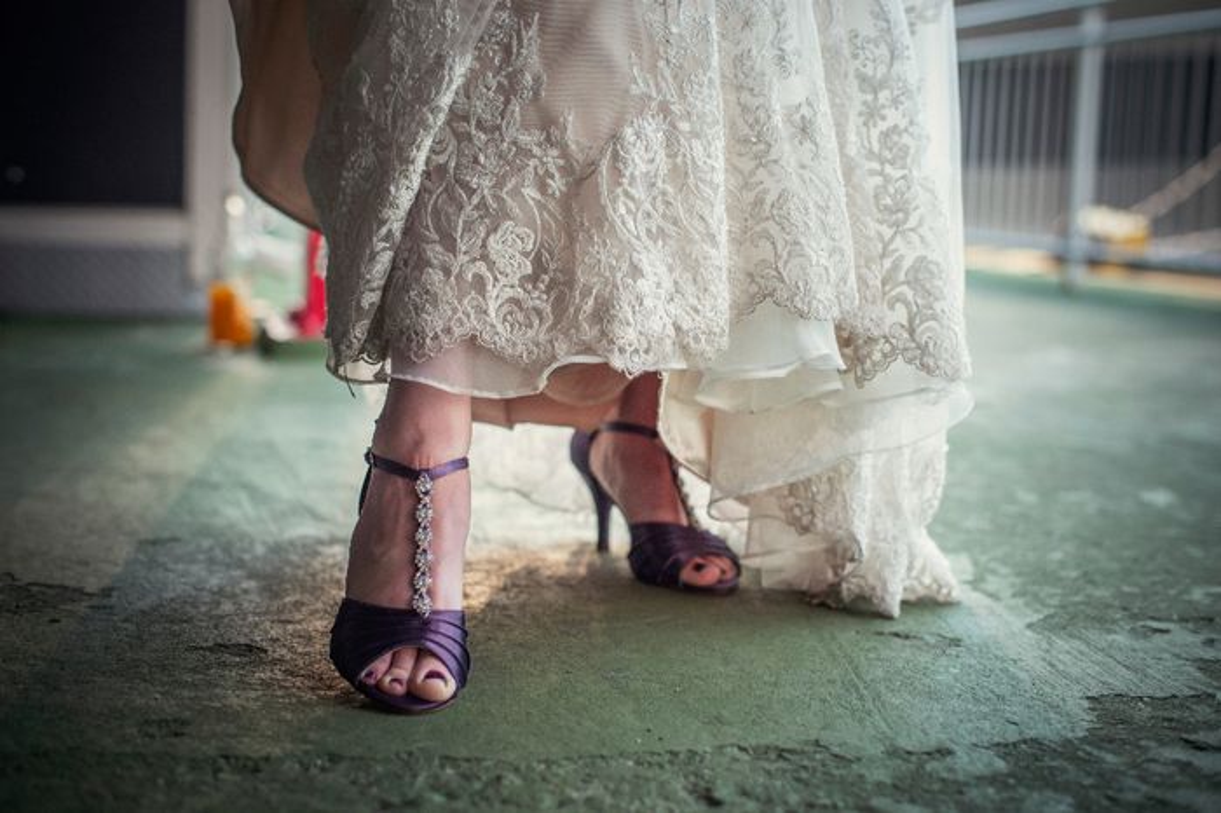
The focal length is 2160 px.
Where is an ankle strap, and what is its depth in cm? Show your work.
Location: (412, 470)
Edge pixels: (365, 461), (468, 466)
Span in pixels = √((468 − 365)² + (466 − 461)²) = 103 px
Real span ≈ 7.2 cm
Depth = focal length × real span / span in pixels = 2160 × 7.2 / 103 = 151.0 cm
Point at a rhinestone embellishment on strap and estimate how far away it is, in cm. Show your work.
Location: (422, 546)
Edge pixels: (421, 614), (424, 471)
Span in pixels = √((424 − 421)² + (614 − 471)²) = 143 px
Real span ≈ 9.8 cm
Depth = focal length × real span / span in pixels = 2160 × 9.8 / 143 = 148.0 cm
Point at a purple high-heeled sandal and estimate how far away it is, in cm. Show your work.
Location: (396, 621)
Edge pixels: (393, 709), (414, 468)
Span in pixels = √((414 − 393)² + (709 − 468)²) = 242 px
Real span ≈ 16.4 cm
Depth = focal length × real span / span in pixels = 2160 × 16.4 / 242 = 146.4 cm
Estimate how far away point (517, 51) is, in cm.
144.2
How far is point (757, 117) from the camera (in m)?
1.514
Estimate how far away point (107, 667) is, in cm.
148.5
